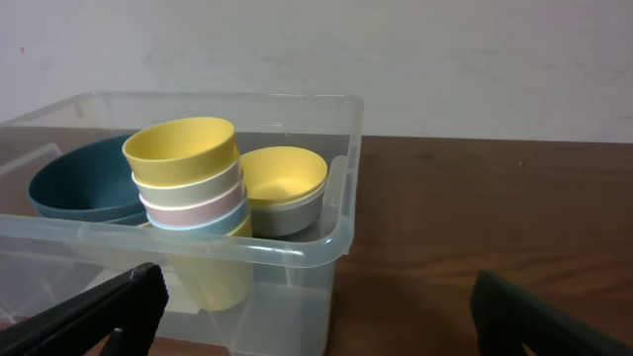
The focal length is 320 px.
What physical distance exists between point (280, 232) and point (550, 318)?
28.9 cm

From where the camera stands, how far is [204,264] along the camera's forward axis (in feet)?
0.618

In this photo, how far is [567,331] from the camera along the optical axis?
61 mm

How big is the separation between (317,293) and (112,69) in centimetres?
65.5

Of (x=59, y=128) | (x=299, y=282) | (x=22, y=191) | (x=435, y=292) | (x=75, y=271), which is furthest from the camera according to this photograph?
(x=59, y=128)

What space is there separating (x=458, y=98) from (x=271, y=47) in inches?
13.11

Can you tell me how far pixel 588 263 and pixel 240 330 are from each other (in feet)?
1.110

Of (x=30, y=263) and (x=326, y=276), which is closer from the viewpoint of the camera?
(x=326, y=276)

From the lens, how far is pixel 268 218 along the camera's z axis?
323 mm

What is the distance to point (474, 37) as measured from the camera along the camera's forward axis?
495mm

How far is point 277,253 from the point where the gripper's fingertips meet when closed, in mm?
67

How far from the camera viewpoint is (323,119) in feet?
1.293

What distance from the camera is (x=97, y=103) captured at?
0.430 m

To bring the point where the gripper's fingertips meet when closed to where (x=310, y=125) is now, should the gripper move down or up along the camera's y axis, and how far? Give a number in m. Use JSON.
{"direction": "up", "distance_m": 0.099}

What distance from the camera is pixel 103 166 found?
363mm

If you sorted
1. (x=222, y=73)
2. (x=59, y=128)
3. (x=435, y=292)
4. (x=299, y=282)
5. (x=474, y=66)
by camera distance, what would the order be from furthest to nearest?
1. (x=222, y=73)
2. (x=474, y=66)
3. (x=59, y=128)
4. (x=435, y=292)
5. (x=299, y=282)

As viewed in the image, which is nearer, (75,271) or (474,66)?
(75,271)

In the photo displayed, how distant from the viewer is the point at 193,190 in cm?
20.1

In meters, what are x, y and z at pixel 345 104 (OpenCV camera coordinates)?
(0.038, -0.086, 0.381)

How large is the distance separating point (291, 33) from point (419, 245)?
400 mm

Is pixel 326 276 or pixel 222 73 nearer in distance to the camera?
pixel 326 276

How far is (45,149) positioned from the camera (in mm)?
375

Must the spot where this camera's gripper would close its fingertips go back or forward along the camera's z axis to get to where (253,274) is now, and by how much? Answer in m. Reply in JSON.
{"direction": "forward", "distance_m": 0.095}

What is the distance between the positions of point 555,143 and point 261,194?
51.1 cm

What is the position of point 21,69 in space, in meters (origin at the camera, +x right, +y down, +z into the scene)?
(-0.614, -0.225, 0.668)

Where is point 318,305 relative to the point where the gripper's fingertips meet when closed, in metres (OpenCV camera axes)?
(0.004, 0.050, 0.116)

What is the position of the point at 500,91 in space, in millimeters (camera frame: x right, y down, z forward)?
(312, -142, 531)
